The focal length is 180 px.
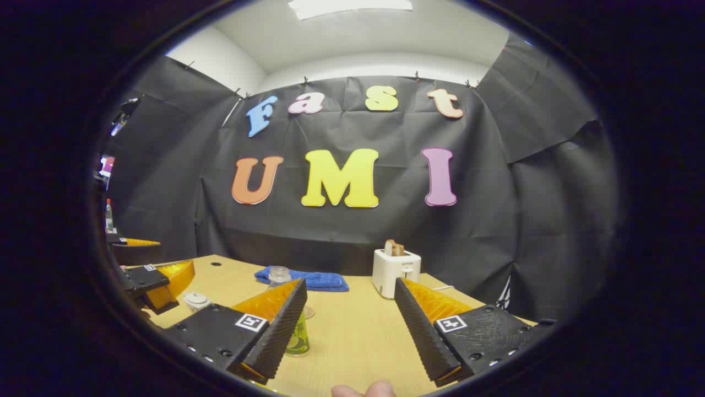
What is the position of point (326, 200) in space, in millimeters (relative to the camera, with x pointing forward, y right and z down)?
(808, -126, -12)

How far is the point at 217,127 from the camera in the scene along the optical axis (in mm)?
1033

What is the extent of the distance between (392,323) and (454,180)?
2.317 ft

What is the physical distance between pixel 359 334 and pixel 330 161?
2.663ft

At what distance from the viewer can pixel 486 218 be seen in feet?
2.135

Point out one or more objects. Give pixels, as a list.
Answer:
- light bottle (299, 341)
- teapot (196, 301)

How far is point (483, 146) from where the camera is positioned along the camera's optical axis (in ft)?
2.396

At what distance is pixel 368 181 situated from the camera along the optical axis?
0.805 m

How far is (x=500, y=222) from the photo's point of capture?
62.4 cm

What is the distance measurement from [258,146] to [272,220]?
57.8 cm

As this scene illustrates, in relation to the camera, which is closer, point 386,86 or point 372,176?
point 372,176

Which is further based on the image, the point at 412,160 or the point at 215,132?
the point at 215,132

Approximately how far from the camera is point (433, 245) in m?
0.707

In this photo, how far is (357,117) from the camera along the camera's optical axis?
36.61 inches

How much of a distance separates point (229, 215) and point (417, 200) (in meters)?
1.015

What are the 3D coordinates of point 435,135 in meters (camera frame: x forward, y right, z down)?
(0.811, 0.436, -0.408)

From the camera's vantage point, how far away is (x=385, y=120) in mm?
900

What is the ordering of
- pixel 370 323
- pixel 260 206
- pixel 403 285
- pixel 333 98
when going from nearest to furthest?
pixel 403 285, pixel 370 323, pixel 260 206, pixel 333 98
